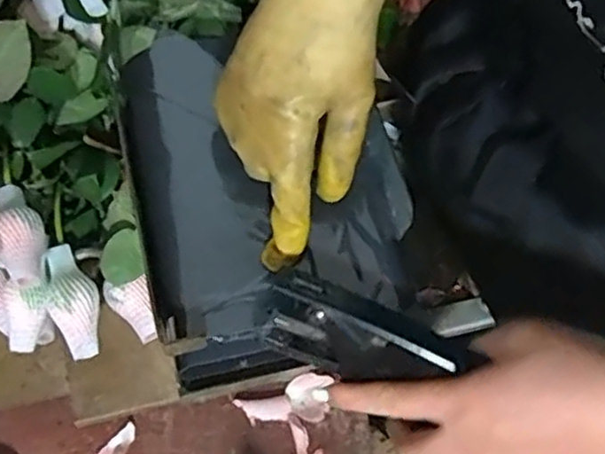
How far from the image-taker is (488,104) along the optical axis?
16.62 inches

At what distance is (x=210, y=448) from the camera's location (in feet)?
1.68

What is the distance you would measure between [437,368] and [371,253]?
7.9 cm

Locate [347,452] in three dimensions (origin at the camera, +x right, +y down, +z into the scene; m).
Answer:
(0.034, 0.173, 0.513)

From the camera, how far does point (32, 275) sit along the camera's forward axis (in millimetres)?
427

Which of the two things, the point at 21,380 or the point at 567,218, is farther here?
the point at 21,380

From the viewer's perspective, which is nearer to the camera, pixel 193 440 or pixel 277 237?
pixel 277 237

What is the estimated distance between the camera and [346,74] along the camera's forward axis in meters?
0.35

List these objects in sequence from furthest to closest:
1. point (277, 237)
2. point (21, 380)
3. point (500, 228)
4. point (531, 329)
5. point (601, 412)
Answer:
1. point (21, 380)
2. point (500, 228)
3. point (277, 237)
4. point (531, 329)
5. point (601, 412)

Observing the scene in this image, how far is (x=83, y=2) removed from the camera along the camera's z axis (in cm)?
53.7

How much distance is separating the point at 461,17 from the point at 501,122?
0.331ft

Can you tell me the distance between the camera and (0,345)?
50.1cm

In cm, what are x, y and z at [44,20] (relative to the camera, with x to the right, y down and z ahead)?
(-20.9, -16.7, 53.6)

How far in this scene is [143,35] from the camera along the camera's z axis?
1.538ft

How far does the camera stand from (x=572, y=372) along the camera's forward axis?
1.063 ft

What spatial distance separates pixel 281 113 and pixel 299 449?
27.2 centimetres

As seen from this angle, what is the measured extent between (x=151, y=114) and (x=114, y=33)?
0.08 meters

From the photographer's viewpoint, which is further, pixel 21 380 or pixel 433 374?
pixel 21 380

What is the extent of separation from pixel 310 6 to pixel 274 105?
0.174ft

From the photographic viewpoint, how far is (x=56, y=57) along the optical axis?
51.2 centimetres

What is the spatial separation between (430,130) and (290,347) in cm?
18.3

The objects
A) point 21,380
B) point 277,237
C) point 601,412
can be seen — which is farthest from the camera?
point 21,380

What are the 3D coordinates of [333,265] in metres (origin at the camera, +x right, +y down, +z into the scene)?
(0.019, 0.023, 0.403)
